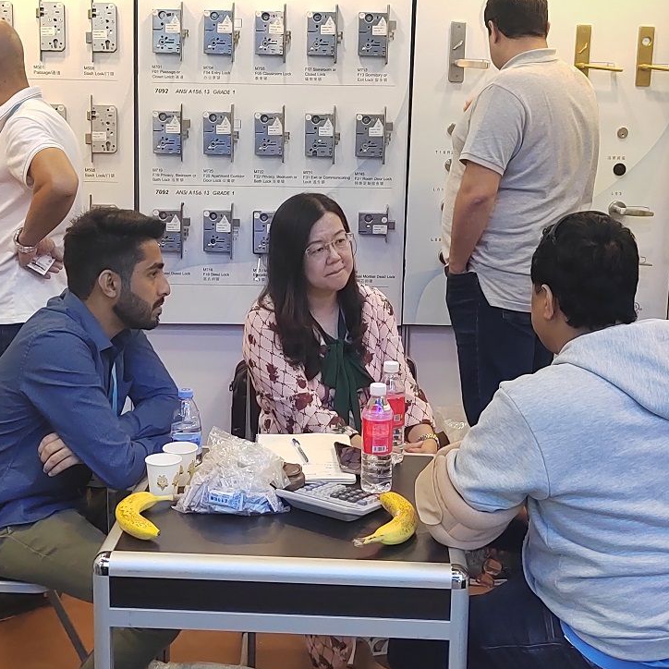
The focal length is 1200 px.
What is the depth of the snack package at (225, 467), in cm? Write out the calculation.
Edges: (178, 505), (283, 505)
True size ≈ 20.2 cm
Size in pixels = 283 - 178 = 105 px
Depth = focal length * true size / size in pixels = 1200 * 20.2 / 105 = 230.9 cm
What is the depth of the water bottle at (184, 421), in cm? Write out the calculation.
Edges: (190, 389), (180, 441)
True size ≈ 11.5 cm
Size in pixels = sqrt((190 - 180)^2 + (441 - 389)^2) = 53 px
Depth = focal length * true size / size in pixels = 1200 * 11.5 / 53 = 260.4 cm
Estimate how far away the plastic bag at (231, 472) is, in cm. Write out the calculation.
Edges: (177, 505), (283, 505)
True size ≈ 20.3 cm
Size in pixels = 283 - 177 = 106 px
Depth = focal length * true size / size in pixels = 1200 * 20.3 / 106 = 229.8 cm
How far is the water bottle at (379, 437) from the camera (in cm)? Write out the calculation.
Edges: (377, 381), (377, 493)
True size ≈ 22.3 cm
Size in pixels = 493 - 381 = 112 px
Depth = focal length * true size / size in pixels = 1200 * 22.3 / 112 = 238.9 cm
